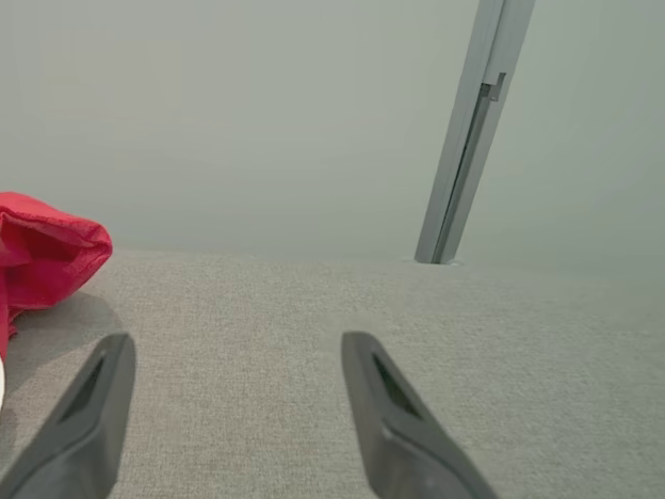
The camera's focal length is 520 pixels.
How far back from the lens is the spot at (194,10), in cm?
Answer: About 63.2 centimetres from the camera.
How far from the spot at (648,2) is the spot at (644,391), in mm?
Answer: 580 millimetres
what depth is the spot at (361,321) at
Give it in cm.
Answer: Looks like 36.6 centimetres.
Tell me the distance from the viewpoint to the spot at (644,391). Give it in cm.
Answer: I'd say 33.6 centimetres.
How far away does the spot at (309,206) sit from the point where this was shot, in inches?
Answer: Looks like 30.0 inches.
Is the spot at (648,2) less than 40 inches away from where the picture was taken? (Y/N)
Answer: Y.
